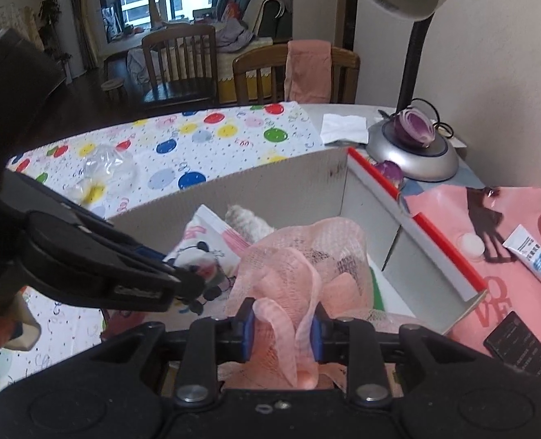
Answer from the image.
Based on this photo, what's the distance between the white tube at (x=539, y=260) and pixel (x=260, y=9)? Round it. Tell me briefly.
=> Just about 196 cm.
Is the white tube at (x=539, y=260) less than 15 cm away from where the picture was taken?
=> Nope.
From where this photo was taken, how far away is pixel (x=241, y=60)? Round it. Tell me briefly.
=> Around 88 cm.
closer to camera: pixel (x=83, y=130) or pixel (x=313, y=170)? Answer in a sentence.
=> Pixel (x=313, y=170) is closer to the camera.
